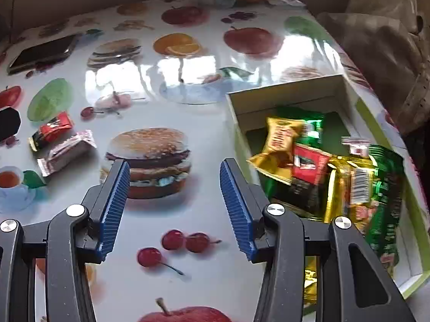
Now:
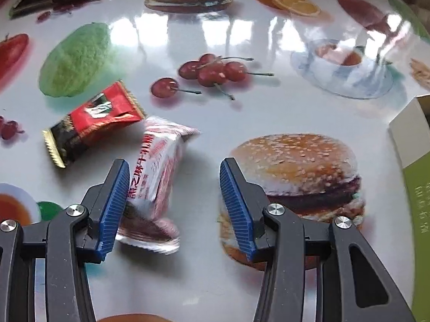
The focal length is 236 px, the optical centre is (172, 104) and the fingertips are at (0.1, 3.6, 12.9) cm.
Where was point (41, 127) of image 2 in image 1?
[27, 136]
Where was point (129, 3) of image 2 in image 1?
[79, 64]
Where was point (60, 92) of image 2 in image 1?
[38, 118]
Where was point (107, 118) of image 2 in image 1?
[57, 127]
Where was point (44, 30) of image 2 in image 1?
[30, 83]
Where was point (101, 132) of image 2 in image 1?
[53, 134]
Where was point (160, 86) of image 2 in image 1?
[85, 111]
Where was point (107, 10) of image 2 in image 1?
[66, 69]
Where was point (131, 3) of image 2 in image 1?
[80, 63]
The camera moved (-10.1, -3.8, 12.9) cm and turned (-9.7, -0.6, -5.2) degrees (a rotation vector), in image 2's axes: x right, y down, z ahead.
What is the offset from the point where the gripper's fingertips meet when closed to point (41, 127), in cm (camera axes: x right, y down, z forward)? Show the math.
Same point in image 1: (27, 136)
Lens distortion: too large to triangulate
Depth by eye: about 15.5 cm
Right of the camera: about -9.8 cm
Down from the camera: about 1.7 cm
From the fingertips = (right, down, depth) - fingertips = (-9.8, 1.7, 15.5) - (0.1, 3.6, 12.9) = (-9.9, -1.9, 2.6) cm
Between the fingers? no
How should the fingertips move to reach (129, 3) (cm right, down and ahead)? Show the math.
Same point in image 1: (79, 64)
Lens distortion: too large to triangulate
Depth by eye: about 23.2 cm
Right of the camera: about -4.6 cm
Down from the camera: about -10.8 cm
From the fingertips = (right, down, depth) - fingertips = (-4.6, -10.8, 23.2) - (0.1, 3.6, 12.9) = (-4.7, -14.4, 10.3) cm
Between the fingers? no
